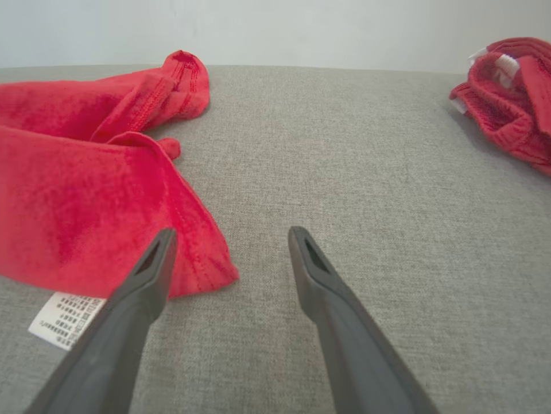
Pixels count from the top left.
Say whether the surface at <111, 175> sits closer to the lens than the surface at <508, 63> does. Yes
Quick one: depth of the surface at <4, 266>? Use inches. A rough figure will do. Tell me briefly. 4 inches or so.
Find a white care label. Give the pixel, then the depth in inches. <64, 318>, 4 inches
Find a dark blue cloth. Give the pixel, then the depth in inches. This photo doesn't show any dark blue cloth.
